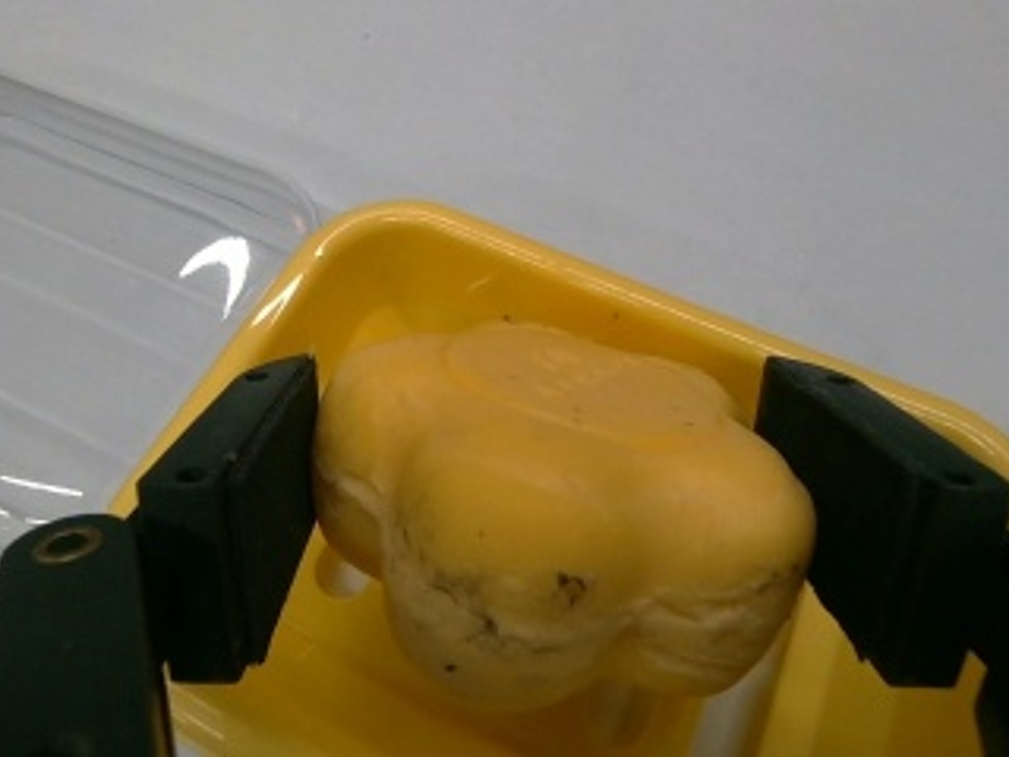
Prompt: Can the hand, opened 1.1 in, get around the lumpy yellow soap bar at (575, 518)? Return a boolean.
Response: False

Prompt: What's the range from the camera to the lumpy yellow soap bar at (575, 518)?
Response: Roughly 2.7 in from the viewpoint.

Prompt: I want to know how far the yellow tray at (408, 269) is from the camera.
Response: I'd estimate 5.1 in.

